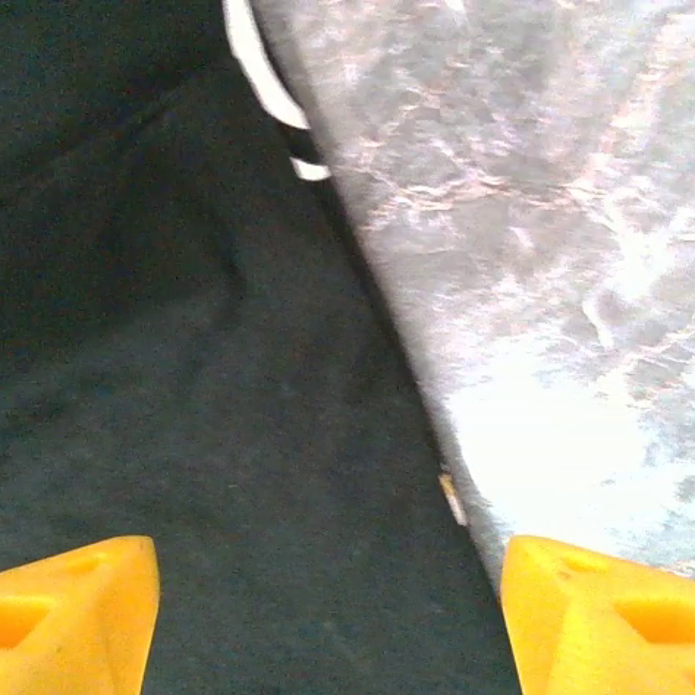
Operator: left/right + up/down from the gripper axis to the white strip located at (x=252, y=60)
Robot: Move the gripper 1.5 cm to the left and 7.4 cm up.
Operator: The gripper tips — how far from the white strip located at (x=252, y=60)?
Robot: Estimated at 9.5 cm.
